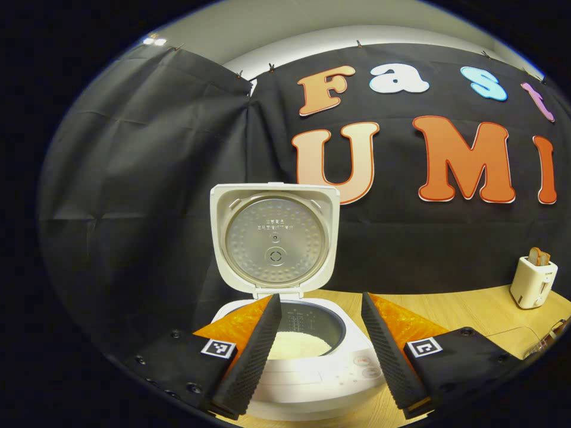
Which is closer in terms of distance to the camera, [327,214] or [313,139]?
[327,214]

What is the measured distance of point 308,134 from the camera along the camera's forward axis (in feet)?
2.370

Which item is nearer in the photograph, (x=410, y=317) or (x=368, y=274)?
(x=410, y=317)

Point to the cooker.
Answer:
[319,374]

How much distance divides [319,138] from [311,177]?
0.187m

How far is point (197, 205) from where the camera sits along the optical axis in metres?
0.714

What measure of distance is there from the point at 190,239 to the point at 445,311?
0.951 m

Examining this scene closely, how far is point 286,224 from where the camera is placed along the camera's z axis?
35.6 cm

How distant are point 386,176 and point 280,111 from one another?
2.262ft

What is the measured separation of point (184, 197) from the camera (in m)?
0.669

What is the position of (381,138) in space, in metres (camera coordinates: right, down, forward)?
(0.319, -0.303, 0.546)

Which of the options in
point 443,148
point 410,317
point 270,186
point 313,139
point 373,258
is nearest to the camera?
point 410,317

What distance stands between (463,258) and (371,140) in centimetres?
57.8

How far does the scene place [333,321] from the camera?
0.277 meters

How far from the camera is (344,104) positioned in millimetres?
643

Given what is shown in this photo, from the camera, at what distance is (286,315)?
351 millimetres

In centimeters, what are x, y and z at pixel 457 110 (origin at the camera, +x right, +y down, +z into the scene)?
(58.4, -44.0, 36.3)

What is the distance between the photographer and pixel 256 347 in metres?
0.078
